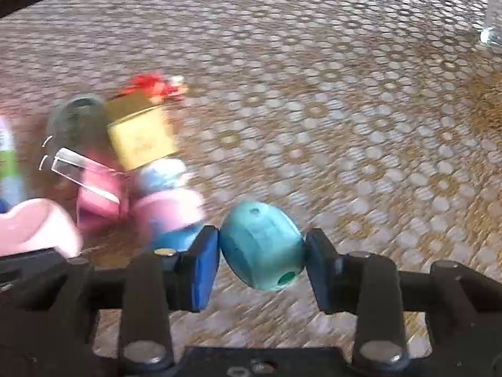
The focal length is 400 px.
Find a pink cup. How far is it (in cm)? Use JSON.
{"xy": [166, 211], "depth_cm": 20.1}
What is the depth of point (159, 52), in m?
0.374
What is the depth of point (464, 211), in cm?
21.8
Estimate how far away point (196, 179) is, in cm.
25.6
